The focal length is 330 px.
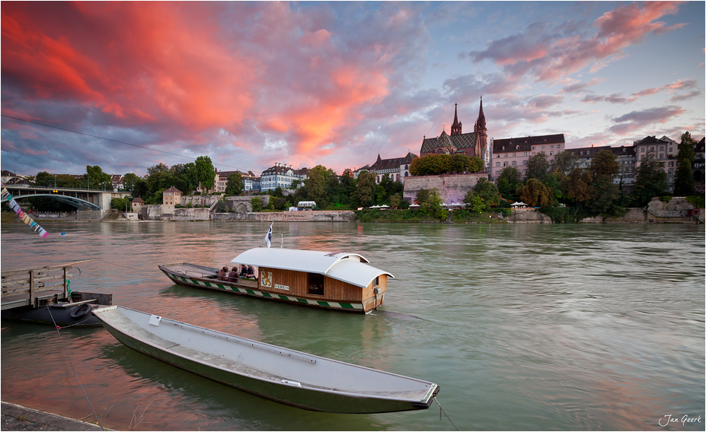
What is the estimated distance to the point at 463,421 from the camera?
20.2ft

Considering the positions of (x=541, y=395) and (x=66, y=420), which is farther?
(x=541, y=395)

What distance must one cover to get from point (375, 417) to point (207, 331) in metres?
4.37

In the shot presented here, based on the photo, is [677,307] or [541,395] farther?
[677,307]

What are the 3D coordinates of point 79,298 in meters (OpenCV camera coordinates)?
(-9.53, 2.88, 11.37)

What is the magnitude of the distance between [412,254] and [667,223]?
64.8 m

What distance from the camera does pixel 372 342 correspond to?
980 centimetres

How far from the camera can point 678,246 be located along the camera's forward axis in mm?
30953

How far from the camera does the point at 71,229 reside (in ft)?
207

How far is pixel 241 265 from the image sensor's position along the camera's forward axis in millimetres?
15180

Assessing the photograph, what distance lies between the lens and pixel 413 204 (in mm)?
78062

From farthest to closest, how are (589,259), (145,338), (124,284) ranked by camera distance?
1. (589,259)
2. (124,284)
3. (145,338)

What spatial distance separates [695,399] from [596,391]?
6.44ft

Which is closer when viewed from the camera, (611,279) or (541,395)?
(541,395)

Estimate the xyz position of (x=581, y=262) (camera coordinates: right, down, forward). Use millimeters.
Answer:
(16579, 3399, 23672)

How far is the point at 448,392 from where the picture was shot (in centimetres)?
714

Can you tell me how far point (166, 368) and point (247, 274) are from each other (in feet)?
21.3

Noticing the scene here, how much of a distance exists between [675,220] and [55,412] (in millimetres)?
88101

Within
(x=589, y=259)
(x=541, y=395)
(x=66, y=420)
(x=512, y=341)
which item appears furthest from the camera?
(x=589, y=259)

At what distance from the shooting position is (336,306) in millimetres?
12172

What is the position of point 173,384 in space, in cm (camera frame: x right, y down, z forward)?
(-398, 374, 723)

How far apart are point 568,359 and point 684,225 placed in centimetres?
7148

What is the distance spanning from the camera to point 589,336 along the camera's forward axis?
10.4 meters
